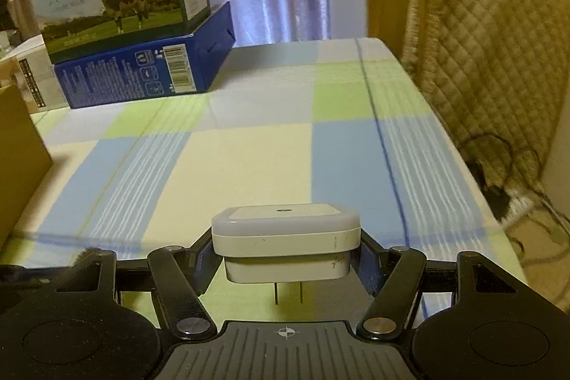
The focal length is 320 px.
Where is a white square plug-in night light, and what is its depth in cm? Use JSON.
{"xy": [286, 238], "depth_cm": 10.9}
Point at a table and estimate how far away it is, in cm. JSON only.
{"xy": [244, 161], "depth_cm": 32.4}
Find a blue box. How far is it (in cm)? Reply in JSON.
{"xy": [147, 68], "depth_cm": 43.0}
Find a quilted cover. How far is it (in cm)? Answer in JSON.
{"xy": [486, 51], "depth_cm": 49.9}
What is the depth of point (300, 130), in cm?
35.7
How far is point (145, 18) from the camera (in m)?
0.385
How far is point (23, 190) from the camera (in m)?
0.292
